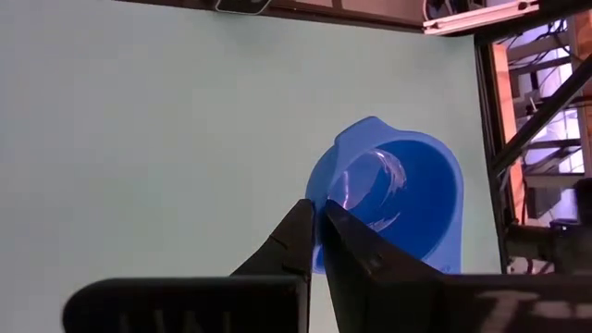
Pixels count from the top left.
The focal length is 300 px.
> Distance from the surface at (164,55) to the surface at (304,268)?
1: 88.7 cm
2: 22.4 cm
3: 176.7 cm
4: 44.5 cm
2
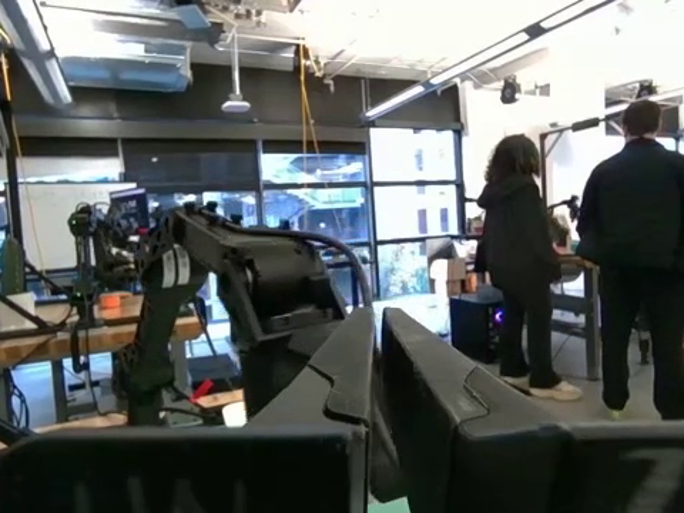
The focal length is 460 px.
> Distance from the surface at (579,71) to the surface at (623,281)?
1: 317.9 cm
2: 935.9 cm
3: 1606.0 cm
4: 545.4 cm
1
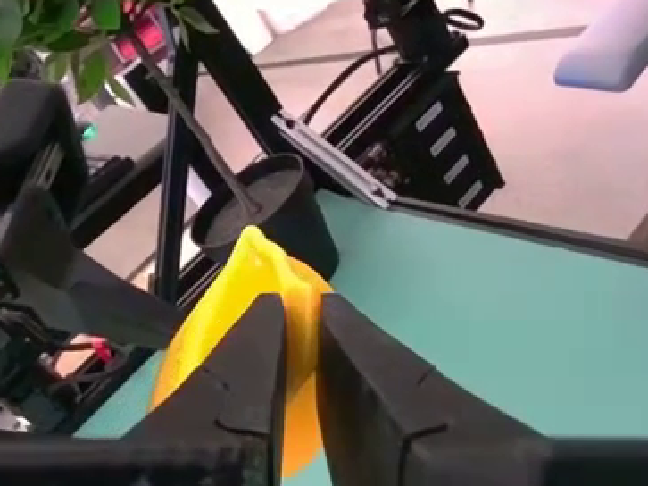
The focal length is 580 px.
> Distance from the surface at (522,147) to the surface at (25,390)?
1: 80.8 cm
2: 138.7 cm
2
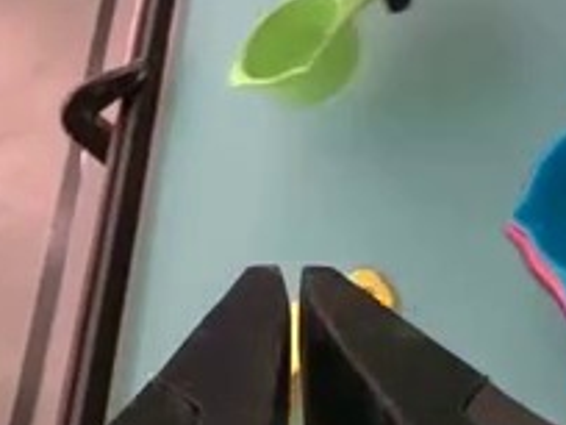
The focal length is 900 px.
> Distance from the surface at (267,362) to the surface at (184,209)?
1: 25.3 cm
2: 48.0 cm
2
